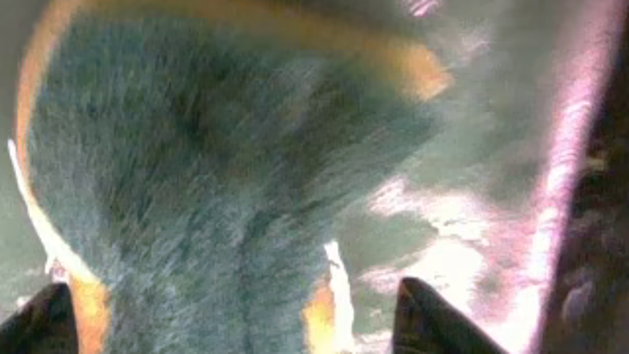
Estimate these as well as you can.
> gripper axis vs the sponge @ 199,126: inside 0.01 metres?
no
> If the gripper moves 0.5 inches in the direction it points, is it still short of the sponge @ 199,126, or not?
yes
